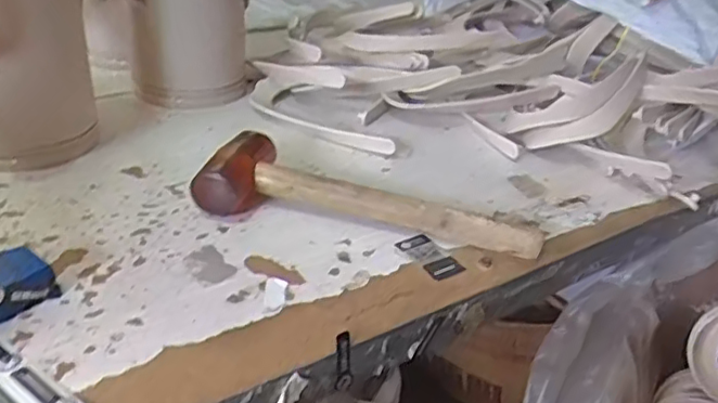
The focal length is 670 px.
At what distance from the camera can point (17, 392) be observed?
0.395m

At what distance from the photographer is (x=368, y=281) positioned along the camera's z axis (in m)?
0.518

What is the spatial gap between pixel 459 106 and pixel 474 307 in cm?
33.4

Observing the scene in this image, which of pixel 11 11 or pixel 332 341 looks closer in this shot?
pixel 332 341

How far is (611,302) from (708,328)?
0.577 ft

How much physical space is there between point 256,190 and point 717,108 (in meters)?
0.519

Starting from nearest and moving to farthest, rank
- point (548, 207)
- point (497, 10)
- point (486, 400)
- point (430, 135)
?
point (548, 207) < point (430, 135) < point (497, 10) < point (486, 400)

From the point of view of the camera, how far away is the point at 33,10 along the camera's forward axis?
588 mm

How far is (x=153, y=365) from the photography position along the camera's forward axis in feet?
1.378

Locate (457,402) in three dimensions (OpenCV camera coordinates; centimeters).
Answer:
(19.0, 39.0, 130.4)

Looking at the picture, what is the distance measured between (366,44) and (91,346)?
22.58 inches

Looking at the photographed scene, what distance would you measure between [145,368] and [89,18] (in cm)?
61.0

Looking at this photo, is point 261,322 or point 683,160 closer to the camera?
point 261,322

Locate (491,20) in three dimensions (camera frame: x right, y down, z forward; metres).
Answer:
(0.223, -0.305, 1.129)

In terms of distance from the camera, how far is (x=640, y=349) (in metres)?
0.803

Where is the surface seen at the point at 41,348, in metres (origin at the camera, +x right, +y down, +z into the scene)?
(-0.203, 0.094, 0.430)

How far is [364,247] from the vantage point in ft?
1.829

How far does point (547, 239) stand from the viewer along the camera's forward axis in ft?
1.919

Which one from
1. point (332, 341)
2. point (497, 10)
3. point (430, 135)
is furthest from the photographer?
point (497, 10)

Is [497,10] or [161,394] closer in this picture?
[161,394]

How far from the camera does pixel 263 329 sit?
461 mm

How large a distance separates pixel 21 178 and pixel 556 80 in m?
0.597

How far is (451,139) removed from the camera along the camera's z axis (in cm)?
75.5
